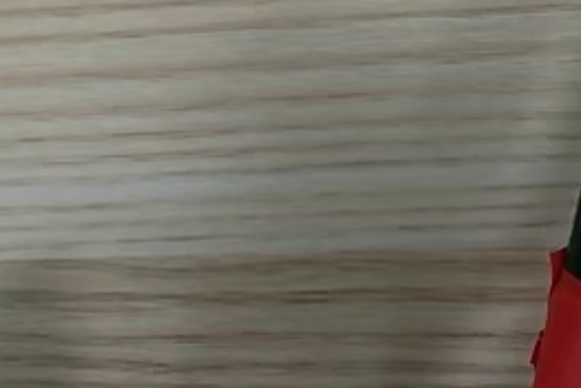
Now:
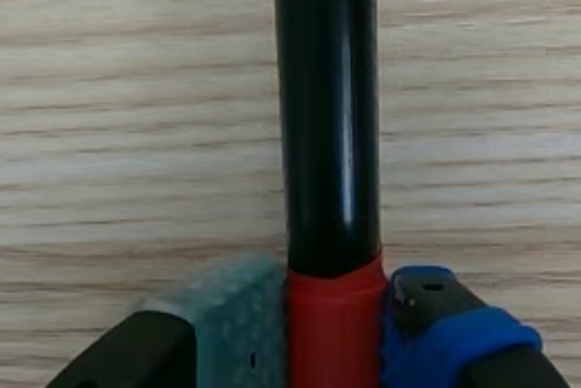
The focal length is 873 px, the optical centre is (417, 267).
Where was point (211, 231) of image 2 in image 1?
[284, 247]
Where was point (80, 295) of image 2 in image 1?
[163, 305]
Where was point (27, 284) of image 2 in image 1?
[116, 294]
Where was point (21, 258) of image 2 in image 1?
[111, 269]
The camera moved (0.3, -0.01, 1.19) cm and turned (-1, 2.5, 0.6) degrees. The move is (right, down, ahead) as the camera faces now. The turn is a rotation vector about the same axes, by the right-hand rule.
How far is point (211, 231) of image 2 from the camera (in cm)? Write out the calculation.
Match in image 1: (284, 247)
Lens distortion: small
Without the rotation = (284, 247) rotated by (1, -2.5, -0.6) degrees = (244, 233)
Parallax in x = 244 - 211 = 33 px
Pixels from centre = 244 - 417 = -173 px
Depth = (focal length · move right - pixels from centre · move ahead) / parallax = (873 · 0.3 - (-173) · 1.19) / 33 = (261.9 - (-205.87)) / 33 = 467.77 / 33 = 14.2 cm
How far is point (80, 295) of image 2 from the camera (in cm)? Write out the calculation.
Match in image 1: (163, 305)
Lens distortion: small
Without the rotation = (163, 305) rotated by (1, -2.5, -0.6) degrees = (122, 293)
Parallax in x = 122 - 80 = 42 px
Pixels from centre = 122 - 417 = -295 px
Depth = (focal length · move right - pixels from centre · move ahead) / parallax = (873 · 0.3 - (-295) · 1.19) / 42 = (261.9 - (-351.05)) / 42 = 612.95 / 42 = 14.6 cm
